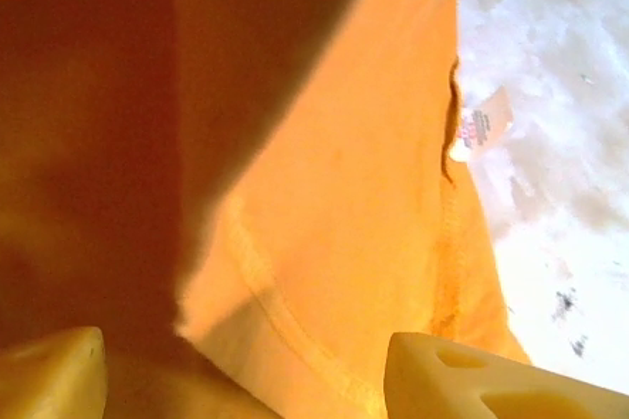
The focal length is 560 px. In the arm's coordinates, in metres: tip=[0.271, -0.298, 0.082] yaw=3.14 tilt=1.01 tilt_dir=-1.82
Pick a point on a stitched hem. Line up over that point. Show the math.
Stitched hem: pixel (280, 320)
Where the gripper would land: (154, 394)
Offset right in the image ≈ 0.034 m
Offset up in the image ≈ 0.021 m
Image right, in the arm's axes = (cos(yaw), sin(yaw)) = (cos(3.14), sin(3.14)) = (-1.000, 0.002)
Image up, in the arm's axes = (-sin(yaw), cos(yaw)) = (-0.002, -1.000)
Move = offset right * image right + offset up * image up = 0.034 * (-1.000, 0.002) + 0.021 * (-0.002, -1.000) = (-0.034, -0.021) m
New position = tip + move = (0.271, -0.298) + (-0.034, -0.021) = (0.237, -0.319) m
Distance to move = sqrt((-0.034)^2 + (-0.021)^2) = 0.040 m
Lined up before the move (within 0.02 m)? 0.040 >= 0.02, so no
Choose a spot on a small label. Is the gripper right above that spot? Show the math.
Small label: pixel (482, 124)
Where the gripper would land: (154, 394)
Offset right in the image ≈ 0.132 m
Offset up in the image ≈ 0.112 m
Image right, in the arm's axes = (cos(yaw), sin(yaw)) = (cos(3.14), sin(3.14)) = (-1.000, 0.002)
Image up, in the arm's axes = (-sin(yaw), cos(yaw)) = (-0.002, -1.000)
Move = offset right * image right + offset up * image up = 0.132 * (-1.000, 0.002) + 0.112 * (-0.002, -1.000) = (-0.132, -0.112) m
New position = tip + move = (0.271, -0.298) + (-0.132, -0.112) = (0.139, -0.410) m
Distance to move = sqrt((-0.132)^2 + (-0.112)^2) = 0.173 m
Lined up (within 0.02 m)? 0.173 >= 0.02, so no
